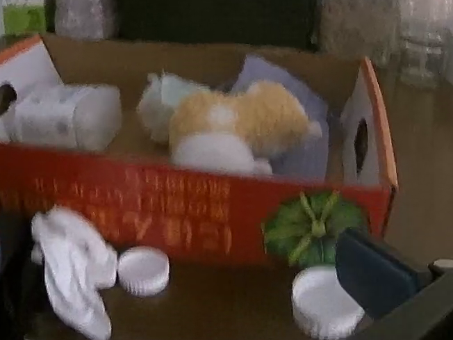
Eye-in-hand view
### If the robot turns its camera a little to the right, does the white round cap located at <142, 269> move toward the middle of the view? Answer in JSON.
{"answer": "no"}

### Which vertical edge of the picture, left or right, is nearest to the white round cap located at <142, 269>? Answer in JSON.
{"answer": "left"}

